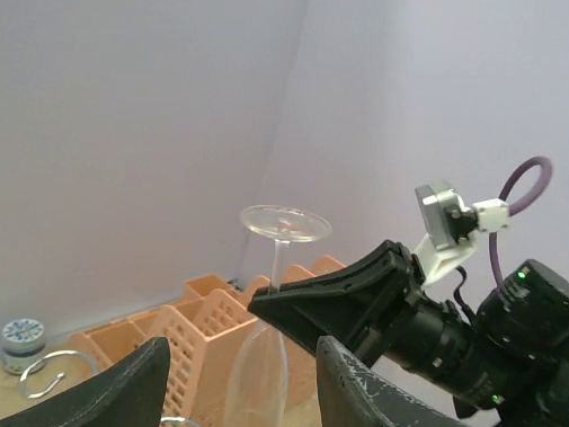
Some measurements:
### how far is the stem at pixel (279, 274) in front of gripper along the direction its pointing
15.1 cm

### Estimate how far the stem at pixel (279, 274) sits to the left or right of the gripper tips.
Right 1.9 cm

